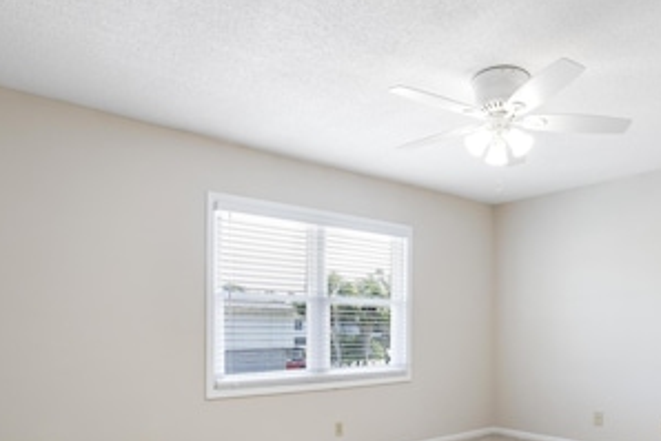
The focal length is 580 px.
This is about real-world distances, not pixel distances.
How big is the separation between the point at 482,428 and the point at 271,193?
129 inches

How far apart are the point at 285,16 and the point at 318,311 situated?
2642 millimetres

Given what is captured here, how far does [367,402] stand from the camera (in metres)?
4.84

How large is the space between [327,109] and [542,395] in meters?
3.57

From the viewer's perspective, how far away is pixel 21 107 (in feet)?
12.0

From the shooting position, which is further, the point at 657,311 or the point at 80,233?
the point at 657,311

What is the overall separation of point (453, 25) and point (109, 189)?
237cm

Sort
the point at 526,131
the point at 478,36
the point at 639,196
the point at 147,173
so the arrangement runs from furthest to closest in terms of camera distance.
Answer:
1. the point at 639,196
2. the point at 147,173
3. the point at 526,131
4. the point at 478,36

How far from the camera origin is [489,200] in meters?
5.98

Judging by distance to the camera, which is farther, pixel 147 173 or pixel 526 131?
pixel 147 173

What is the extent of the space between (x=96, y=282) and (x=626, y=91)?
332 cm

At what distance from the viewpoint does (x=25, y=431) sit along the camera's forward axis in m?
3.34

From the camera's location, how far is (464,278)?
5797 millimetres

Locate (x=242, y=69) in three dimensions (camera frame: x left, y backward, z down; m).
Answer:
(0.42, -3.22, -0.73)

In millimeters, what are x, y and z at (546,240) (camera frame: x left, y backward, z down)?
(-2155, -5588, 219)

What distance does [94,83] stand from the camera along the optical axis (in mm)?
3495

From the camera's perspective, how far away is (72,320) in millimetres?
3606

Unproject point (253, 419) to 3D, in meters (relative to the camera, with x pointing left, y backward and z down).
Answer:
(0.56, -4.20, 1.50)

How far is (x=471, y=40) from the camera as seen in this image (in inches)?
109

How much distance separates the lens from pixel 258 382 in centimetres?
430

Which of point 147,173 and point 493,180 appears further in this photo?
point 493,180

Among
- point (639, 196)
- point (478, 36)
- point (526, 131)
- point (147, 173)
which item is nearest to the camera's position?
point (478, 36)

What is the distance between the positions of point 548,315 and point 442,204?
1515 millimetres
